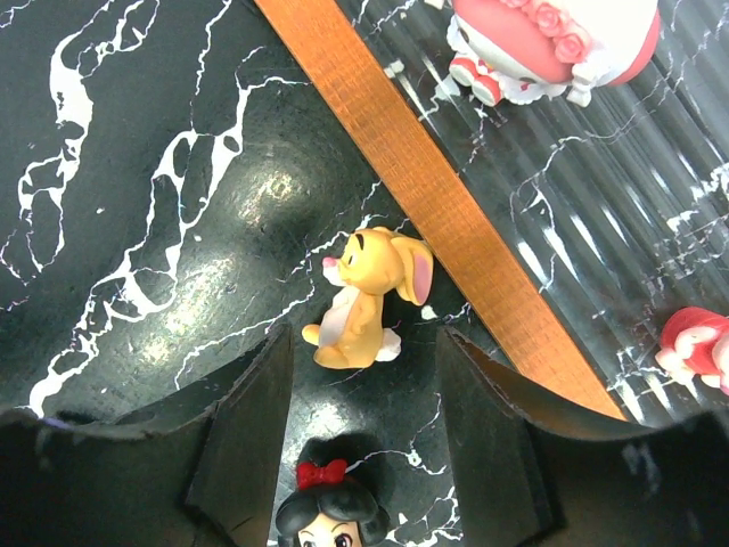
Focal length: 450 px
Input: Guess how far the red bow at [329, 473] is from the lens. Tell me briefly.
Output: Maybe 6.3 inches.
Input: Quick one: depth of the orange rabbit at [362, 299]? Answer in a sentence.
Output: That's 5.8 inches.
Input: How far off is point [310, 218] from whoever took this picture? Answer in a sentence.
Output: It's 6.6 inches away.
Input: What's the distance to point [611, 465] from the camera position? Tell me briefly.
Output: 1.8 inches or so.
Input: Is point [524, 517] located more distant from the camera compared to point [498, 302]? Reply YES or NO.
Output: NO
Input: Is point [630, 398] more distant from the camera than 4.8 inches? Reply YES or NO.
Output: YES
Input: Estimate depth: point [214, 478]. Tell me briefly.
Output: Depth: 2.9 inches.
